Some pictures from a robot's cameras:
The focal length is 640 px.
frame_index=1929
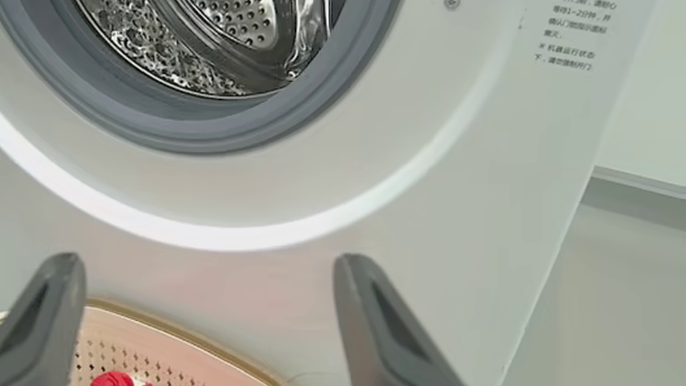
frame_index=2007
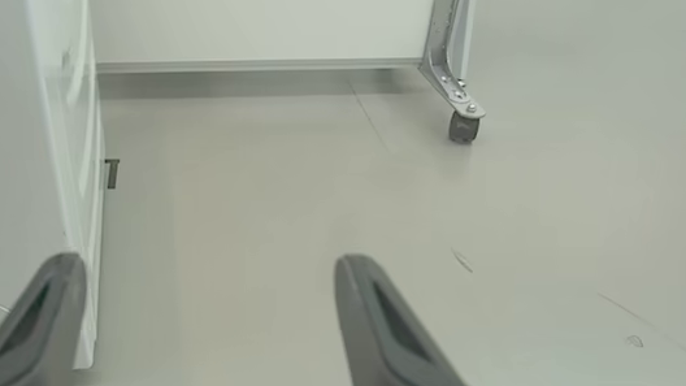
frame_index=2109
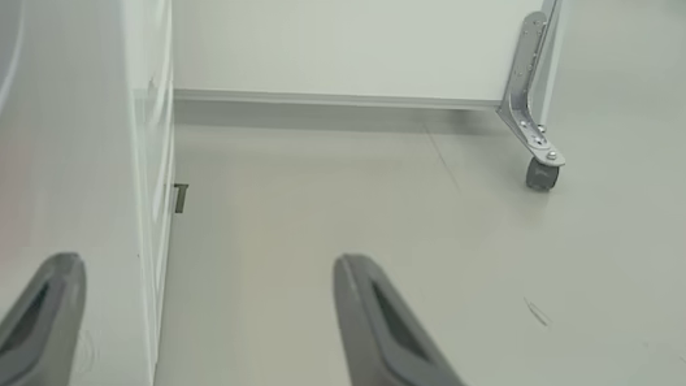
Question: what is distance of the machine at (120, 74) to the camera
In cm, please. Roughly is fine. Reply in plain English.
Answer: Depth: 39cm.

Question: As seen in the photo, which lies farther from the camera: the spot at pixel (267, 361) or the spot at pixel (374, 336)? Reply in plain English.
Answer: The spot at pixel (267, 361) is more distant.

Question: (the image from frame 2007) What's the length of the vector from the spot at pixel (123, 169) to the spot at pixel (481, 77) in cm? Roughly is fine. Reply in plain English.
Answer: About 72cm.

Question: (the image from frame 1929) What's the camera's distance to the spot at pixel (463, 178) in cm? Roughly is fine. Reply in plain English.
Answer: 40cm or so.

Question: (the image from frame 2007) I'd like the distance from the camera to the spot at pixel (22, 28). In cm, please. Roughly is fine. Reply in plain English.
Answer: I'd say 36cm.

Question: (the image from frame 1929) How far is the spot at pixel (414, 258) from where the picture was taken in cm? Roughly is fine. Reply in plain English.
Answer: The depth is 44cm.

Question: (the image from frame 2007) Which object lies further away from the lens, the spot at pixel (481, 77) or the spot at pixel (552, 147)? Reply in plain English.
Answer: The spot at pixel (481, 77) lies farther out.

